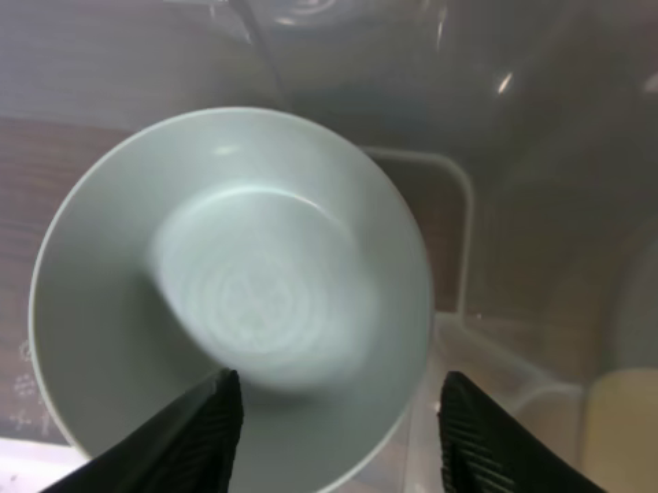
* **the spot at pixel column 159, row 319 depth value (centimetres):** 16.4
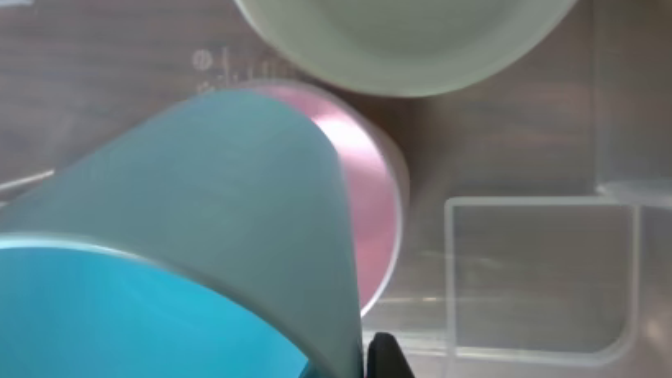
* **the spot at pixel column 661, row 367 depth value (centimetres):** 21.4
